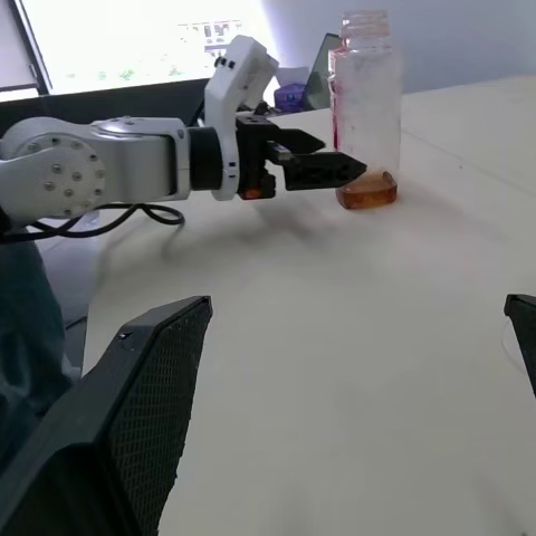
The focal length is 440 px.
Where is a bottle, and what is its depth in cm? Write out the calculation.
Location: (366, 84)
Opposite edges: (331, 111), (400, 107)
Size in the image = sqrt((400 - 331)^2 + (111 - 107)^2) = 69 px
Real size: about 5.5 cm
Depth = focal length * real size / size in the image = 440 * 5.5 / 69 = 35.1 cm
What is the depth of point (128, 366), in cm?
6.7
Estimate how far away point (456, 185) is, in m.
0.431
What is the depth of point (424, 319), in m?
0.271
